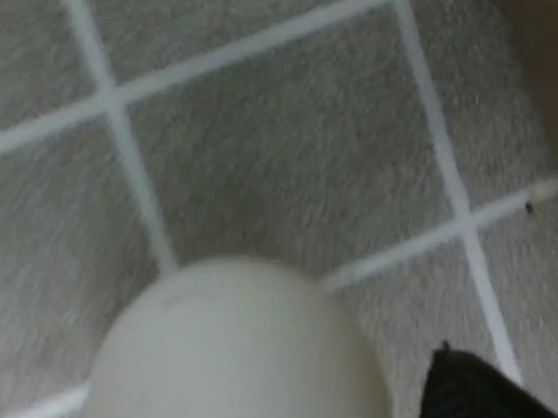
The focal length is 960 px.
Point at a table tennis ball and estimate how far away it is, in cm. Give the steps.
Position in the image: (238, 410)
Edges: (85, 405), (391, 405)
Span in pixels = 391 − 85 = 306 px
True span ≈ 3.8 cm
Distance from the camera = focal length × true span ÷ span in pixels = 960 × 3.8 ÷ 306 = 11.9 cm
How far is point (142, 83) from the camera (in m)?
0.140
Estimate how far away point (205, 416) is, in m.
0.111
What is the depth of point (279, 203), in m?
0.147
